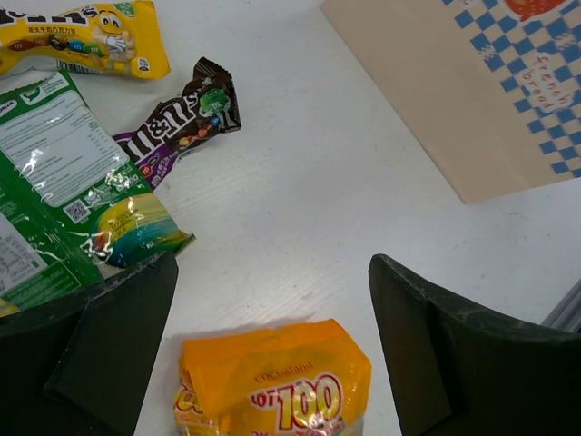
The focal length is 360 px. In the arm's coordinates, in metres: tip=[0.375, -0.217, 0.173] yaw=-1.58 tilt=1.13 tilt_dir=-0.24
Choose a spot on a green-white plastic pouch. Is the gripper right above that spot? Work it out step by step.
Green-white plastic pouch: at (64, 173)
Where the gripper would land: (197, 274)
Error right in the image ≈ -0.095 m
Error up in the image ≈ 0.061 m
Image right, in the arm's axes = (cos(yaw), sin(yaw)) = (cos(-1.58), sin(-1.58)) = (-0.009, -1.000)
Image up, in the arm's axes = (-sin(yaw), cos(yaw)) = (1.000, -0.009)
Move = error right × image right + error up × image up = -0.095 × (-0.009, -1.000) + 0.061 × (1.000, -0.009) = (0.062, 0.094) m
Goal = tip + move = (0.375, -0.217) + (0.062, 0.094) = (0.437, -0.123) m
Length of the move = √(0.062² + 0.094²) = 0.113 m
Lined up (within 0.02 m)? 0.113 ≥ 0.02, so no
